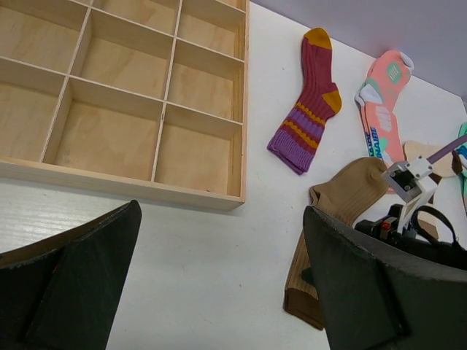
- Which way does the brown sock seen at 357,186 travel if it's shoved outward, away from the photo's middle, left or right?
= right
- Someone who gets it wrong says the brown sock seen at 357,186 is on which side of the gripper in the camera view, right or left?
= left
